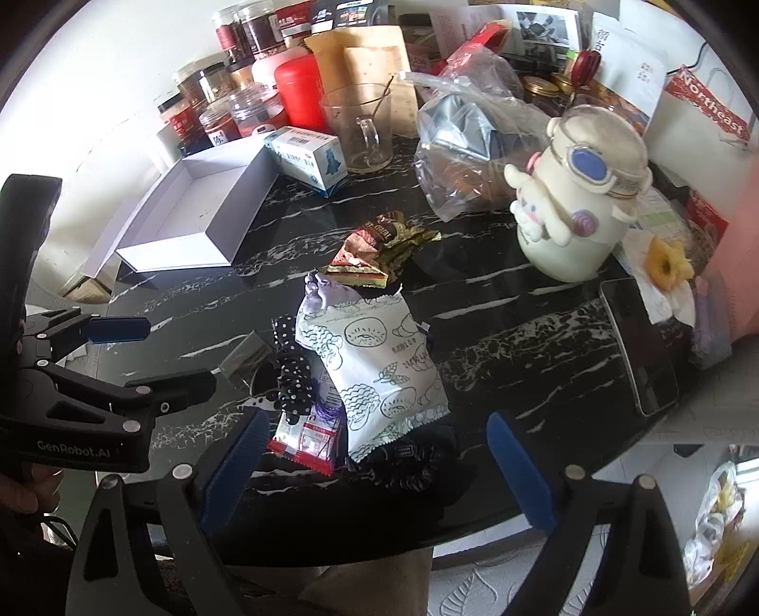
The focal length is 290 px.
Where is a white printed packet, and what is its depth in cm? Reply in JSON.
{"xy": [370, 345], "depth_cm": 17.0}
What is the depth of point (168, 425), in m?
0.234
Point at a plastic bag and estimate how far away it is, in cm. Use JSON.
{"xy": [475, 129], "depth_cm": 19.5}
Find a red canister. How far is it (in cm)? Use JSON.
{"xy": [299, 90], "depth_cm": 30.7}
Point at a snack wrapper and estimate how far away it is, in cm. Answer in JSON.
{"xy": [373, 255], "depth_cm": 23.8}
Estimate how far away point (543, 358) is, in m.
0.221
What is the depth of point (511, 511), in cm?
17.4
